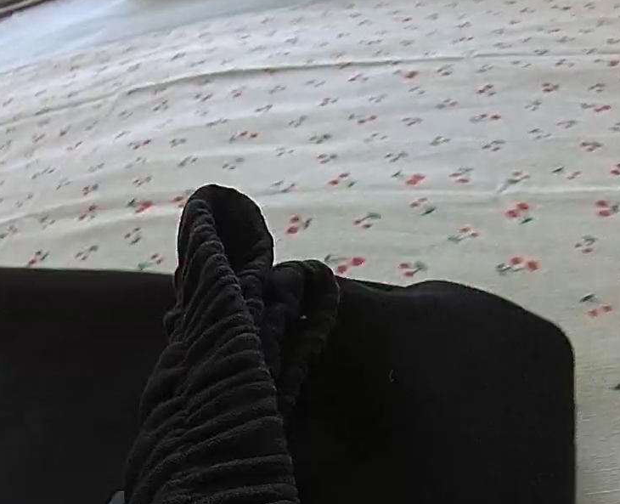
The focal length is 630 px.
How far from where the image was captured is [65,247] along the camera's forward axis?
0.353 m

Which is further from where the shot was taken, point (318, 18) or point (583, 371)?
point (318, 18)

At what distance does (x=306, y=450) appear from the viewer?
157mm

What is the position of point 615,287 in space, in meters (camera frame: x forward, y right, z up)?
(0.248, 0.130, -0.011)

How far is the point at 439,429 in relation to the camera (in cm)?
16.1

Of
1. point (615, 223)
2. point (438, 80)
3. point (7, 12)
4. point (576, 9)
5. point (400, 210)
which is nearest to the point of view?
point (615, 223)

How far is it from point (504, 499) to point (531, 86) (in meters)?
0.338

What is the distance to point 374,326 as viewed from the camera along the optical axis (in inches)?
6.91

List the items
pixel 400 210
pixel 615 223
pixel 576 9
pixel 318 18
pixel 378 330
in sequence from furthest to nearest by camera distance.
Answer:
pixel 318 18 → pixel 576 9 → pixel 400 210 → pixel 615 223 → pixel 378 330

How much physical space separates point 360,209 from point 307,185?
1.60 inches

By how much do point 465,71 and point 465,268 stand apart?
227mm

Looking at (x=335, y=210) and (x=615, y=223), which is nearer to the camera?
(x=615, y=223)

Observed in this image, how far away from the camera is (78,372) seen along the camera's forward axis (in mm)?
254

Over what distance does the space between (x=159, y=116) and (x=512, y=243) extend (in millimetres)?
302

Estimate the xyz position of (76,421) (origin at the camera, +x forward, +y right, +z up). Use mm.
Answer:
(235, -93, -67)

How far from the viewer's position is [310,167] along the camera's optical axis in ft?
1.203

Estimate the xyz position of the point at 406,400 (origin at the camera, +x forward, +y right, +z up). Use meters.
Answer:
(0.167, 0.027, -0.039)

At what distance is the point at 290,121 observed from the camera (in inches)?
16.63

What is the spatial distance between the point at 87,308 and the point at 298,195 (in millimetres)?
128

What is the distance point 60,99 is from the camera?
0.568 metres

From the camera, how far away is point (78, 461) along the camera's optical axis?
8.59 inches

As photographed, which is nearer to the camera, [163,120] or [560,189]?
[560,189]

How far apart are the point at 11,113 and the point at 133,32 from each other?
205mm
